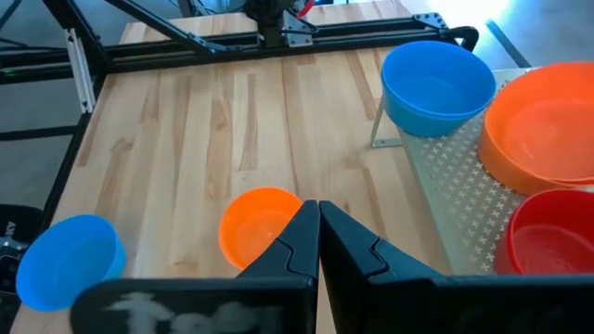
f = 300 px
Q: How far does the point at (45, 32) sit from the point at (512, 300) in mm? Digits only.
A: 3117
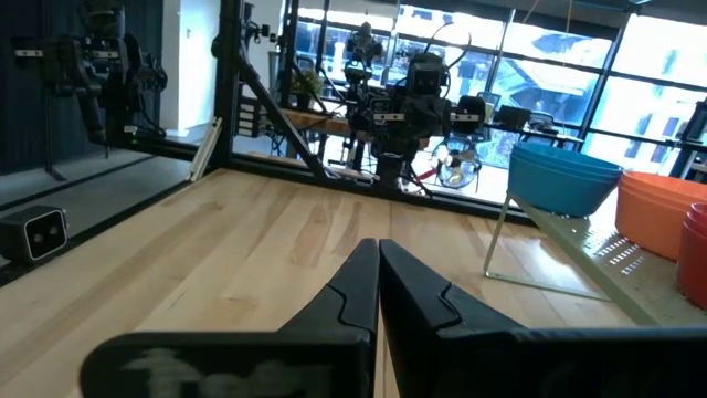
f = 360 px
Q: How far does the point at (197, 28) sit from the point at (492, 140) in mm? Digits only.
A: 3518
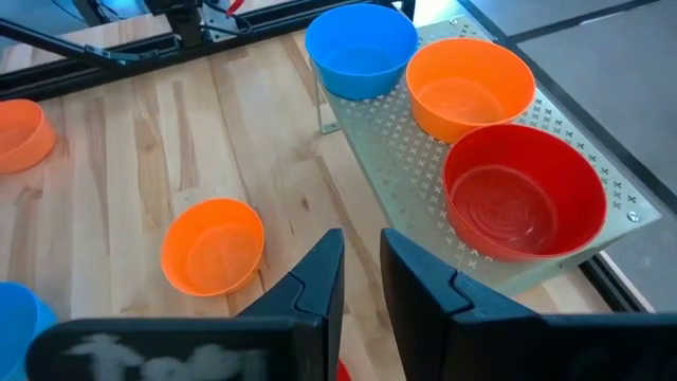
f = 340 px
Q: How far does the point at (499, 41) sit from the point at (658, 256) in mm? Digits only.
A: 1358
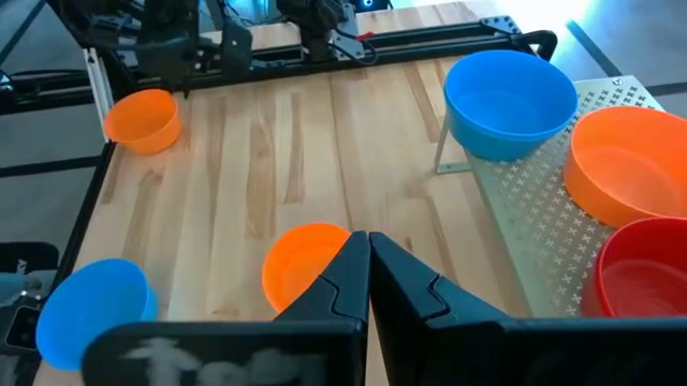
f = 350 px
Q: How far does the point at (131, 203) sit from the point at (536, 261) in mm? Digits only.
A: 532
